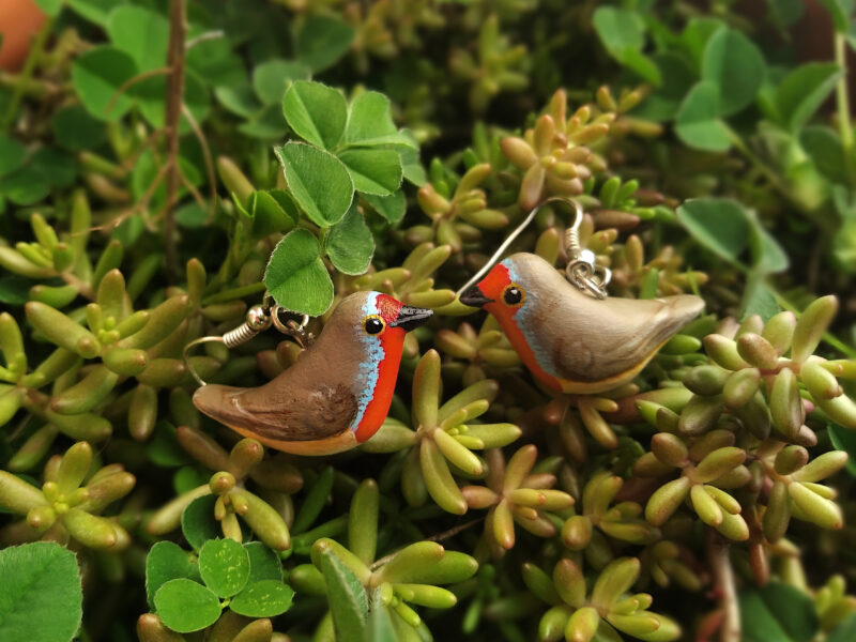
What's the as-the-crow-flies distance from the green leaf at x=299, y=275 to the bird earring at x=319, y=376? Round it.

The distance is about 1 cm.

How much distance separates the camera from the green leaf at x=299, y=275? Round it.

Depth: 11 cm.

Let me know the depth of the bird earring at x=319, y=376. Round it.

Its depth is about 11 cm.

